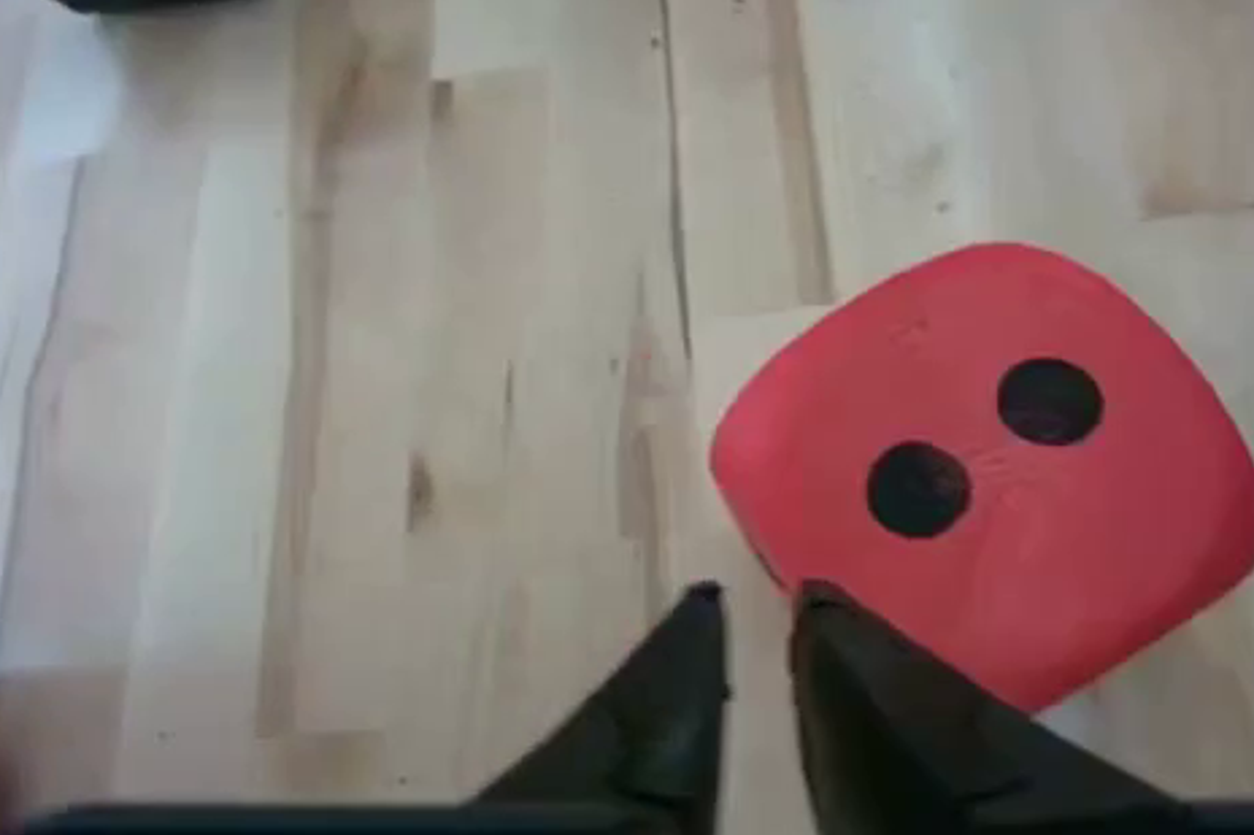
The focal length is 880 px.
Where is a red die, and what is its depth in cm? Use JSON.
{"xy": [982, 460], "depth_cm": 14.4}
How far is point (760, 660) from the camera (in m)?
0.225
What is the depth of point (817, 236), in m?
0.262
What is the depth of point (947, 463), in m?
0.145
